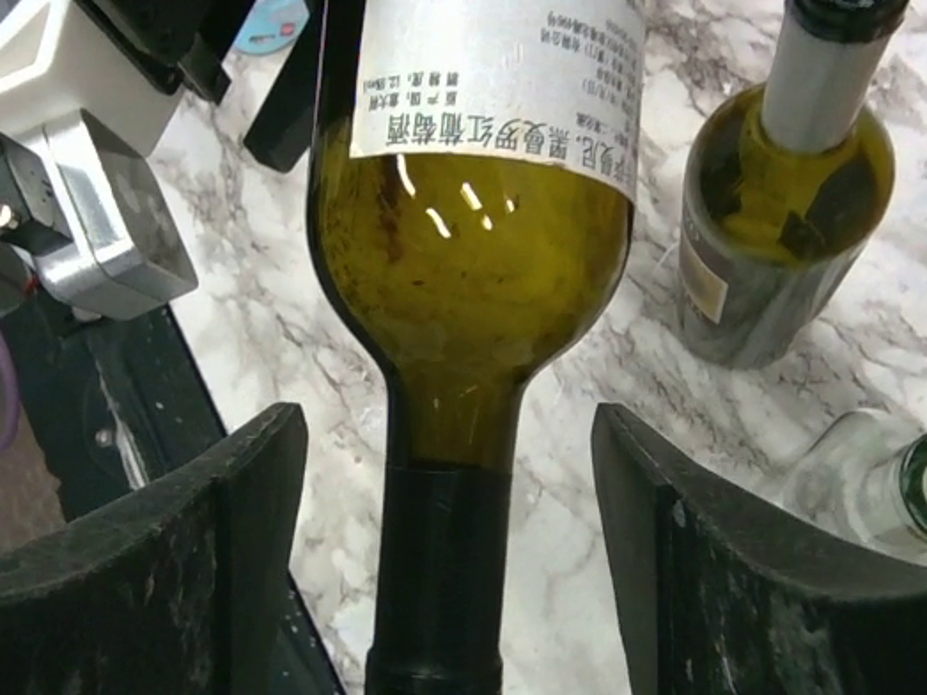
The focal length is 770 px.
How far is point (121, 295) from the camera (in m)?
0.18
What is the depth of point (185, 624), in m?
0.09
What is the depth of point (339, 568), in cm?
46.7
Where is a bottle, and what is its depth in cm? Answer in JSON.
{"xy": [791, 155], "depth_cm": 24.9}
